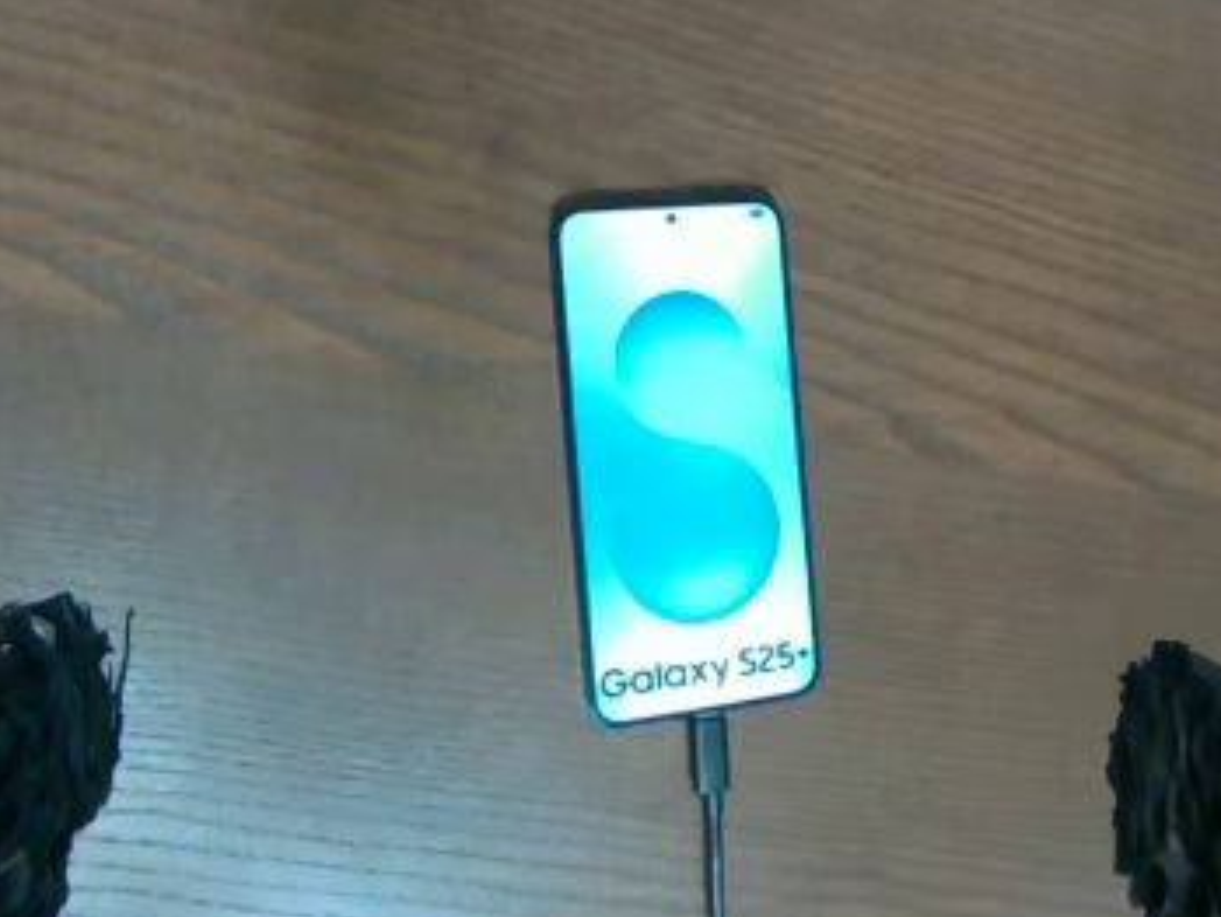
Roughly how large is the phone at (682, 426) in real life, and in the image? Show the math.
Physical size ≈ 16.1 cm
Opposite edges: (664, 191), (705, 707)
Apparent size = √((705 - 664)² + (707 - 191)²) = 518 px
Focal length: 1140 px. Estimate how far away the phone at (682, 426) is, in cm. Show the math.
Depth = focal length × physical size / apparent size = 1140 × 16.1 / 518 = 35.4 cm
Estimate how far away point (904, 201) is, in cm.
38.9
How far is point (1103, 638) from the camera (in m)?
0.40
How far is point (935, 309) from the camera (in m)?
0.39
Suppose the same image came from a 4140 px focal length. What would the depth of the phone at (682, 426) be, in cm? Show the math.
Depth = focal length × physical size / apparent size = 4140 × 16.1 / 518 = 128.7 cm
